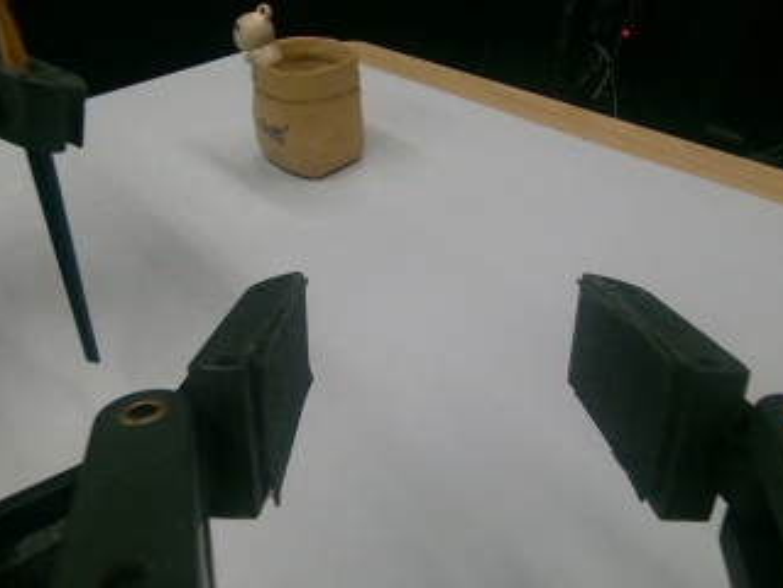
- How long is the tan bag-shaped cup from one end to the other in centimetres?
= 10.5
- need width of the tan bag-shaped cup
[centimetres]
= 7.4
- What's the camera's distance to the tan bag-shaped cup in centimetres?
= 35.6
